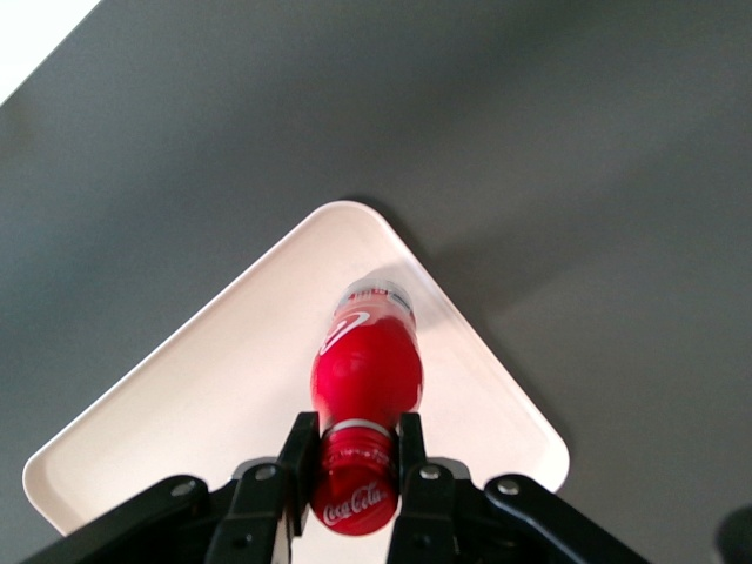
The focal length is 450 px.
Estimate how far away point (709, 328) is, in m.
0.304
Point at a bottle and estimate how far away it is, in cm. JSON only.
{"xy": [367, 375], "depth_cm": 17.5}
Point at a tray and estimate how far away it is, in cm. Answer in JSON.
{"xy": [213, 402], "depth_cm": 34.1}
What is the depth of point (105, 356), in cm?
34.4
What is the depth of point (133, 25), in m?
0.297
